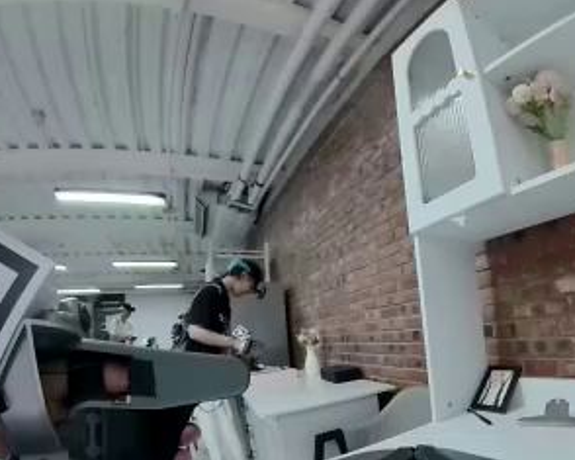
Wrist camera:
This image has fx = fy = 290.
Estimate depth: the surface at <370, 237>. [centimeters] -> 153.1 cm.
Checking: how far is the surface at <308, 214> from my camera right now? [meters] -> 2.470 m.
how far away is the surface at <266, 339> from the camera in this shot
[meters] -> 2.592 m.
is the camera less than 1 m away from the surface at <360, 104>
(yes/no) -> No.
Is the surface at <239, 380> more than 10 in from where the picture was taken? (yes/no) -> No.
